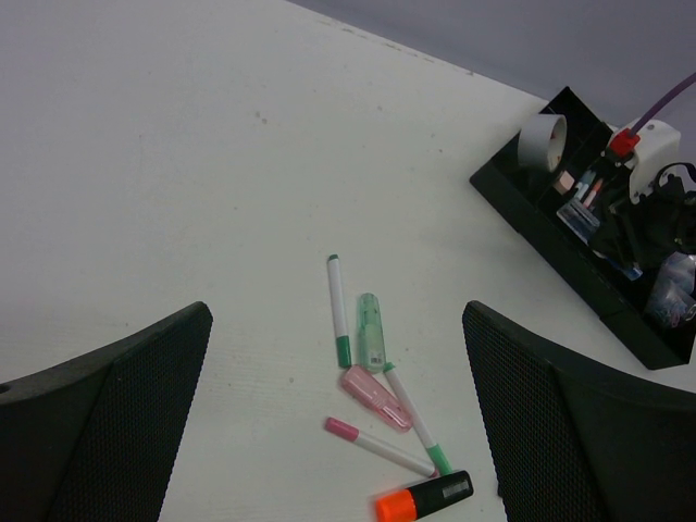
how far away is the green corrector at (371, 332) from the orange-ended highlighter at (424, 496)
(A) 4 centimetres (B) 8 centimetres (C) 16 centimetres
(C) 16 centimetres
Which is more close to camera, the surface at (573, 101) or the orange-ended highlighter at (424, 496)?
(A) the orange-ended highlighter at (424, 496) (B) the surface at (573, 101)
(A) the orange-ended highlighter at (424, 496)
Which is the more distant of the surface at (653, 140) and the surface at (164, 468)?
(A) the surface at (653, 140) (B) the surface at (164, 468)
(A) the surface at (653, 140)
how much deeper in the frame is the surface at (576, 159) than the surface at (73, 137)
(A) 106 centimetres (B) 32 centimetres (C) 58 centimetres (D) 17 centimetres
(B) 32 centimetres
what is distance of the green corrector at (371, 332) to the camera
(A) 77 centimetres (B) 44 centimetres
(B) 44 centimetres
